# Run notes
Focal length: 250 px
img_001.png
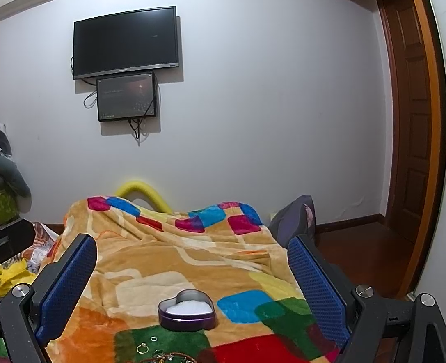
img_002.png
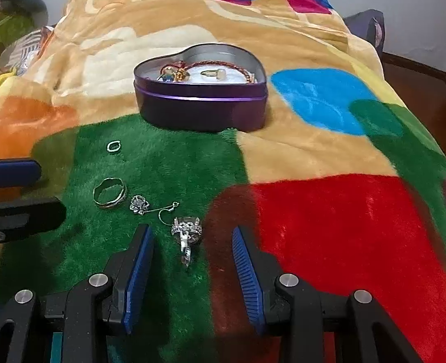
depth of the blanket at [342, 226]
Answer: 0.12 m.
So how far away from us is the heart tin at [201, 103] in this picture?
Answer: 0.15 m.
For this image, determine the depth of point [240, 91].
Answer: 0.15 m.
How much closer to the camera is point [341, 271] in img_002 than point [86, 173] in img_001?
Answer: 1.48 m.
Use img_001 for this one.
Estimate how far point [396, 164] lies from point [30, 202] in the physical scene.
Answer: 2.99 m.
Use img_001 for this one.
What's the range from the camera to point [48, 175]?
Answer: 1.55 m.
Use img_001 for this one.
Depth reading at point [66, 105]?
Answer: 1.46 m.
